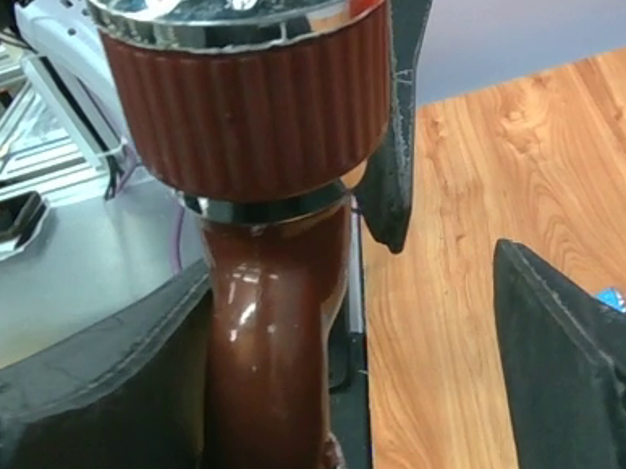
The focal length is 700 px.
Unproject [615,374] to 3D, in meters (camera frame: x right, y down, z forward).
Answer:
(0.034, 0.016, 0.076)

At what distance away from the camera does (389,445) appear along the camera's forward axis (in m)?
0.475

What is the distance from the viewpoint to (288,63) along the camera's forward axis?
99 millimetres

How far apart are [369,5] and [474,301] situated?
0.454 metres

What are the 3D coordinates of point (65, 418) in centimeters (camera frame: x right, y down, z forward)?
(-2.2, 1.6, 6.6)

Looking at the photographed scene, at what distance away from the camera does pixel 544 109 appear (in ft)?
2.191

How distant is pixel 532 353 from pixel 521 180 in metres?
0.522

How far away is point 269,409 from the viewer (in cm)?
11.7

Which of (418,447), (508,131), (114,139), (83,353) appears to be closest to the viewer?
(83,353)

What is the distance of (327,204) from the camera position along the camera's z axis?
0.118 metres

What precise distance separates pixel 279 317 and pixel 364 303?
0.460m

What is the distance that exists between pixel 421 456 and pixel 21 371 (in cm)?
40.9

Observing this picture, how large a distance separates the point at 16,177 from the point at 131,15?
3.028 feet

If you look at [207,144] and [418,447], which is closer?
[207,144]

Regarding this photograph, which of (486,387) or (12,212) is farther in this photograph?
(12,212)

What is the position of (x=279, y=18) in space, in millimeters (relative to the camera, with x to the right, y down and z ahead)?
(-5, -30, 96)

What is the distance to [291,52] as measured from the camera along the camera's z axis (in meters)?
0.099

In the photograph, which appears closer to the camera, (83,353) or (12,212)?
(83,353)

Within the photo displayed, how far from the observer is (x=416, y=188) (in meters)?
0.652

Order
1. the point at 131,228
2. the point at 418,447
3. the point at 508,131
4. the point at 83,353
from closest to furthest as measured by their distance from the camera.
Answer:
the point at 83,353, the point at 418,447, the point at 508,131, the point at 131,228

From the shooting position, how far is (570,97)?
2.175 feet

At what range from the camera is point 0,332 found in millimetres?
727

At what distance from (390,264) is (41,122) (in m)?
0.680
